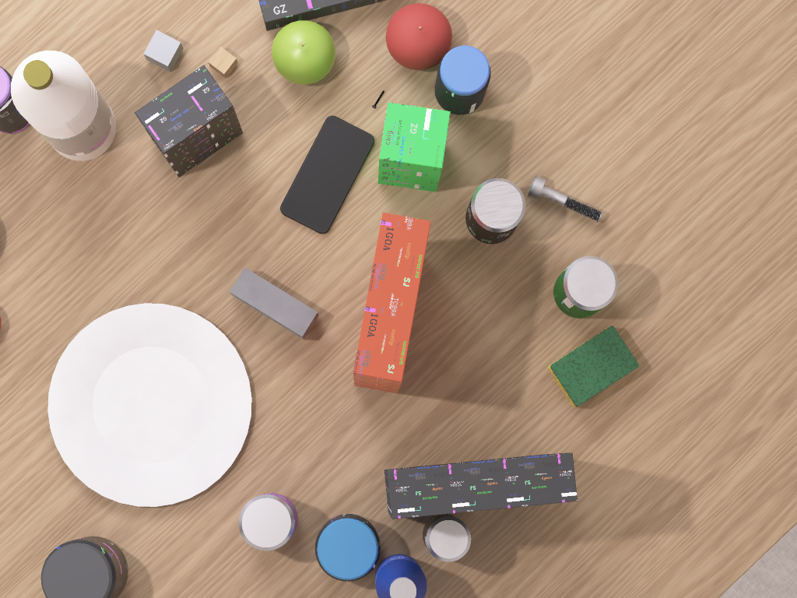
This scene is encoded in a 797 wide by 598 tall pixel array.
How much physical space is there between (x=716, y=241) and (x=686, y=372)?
0.562 feet

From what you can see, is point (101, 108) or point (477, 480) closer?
point (477, 480)

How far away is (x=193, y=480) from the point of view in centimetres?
221.6

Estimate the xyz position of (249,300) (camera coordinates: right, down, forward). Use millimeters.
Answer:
(-183, 2, 2197)

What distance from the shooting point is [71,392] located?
2.225m

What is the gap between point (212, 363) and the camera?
2233 millimetres

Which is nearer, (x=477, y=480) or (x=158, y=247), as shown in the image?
(x=477, y=480)

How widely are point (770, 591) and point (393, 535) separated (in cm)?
112.7

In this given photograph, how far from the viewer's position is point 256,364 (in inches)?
88.33

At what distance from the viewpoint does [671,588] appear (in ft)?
7.310

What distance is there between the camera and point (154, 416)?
7.320ft

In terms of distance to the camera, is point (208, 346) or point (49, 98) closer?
point (49, 98)

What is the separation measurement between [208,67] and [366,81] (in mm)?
202

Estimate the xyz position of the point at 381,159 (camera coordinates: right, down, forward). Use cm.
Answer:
(-2.0, -16.3, 208.5)

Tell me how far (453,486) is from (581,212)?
468mm

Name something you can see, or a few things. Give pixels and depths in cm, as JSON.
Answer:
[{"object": "box", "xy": [191, 121], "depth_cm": 209.5}, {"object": "jar", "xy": [462, 80], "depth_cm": 215.6}]

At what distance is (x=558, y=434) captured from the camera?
2.243 meters

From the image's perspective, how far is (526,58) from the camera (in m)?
2.287
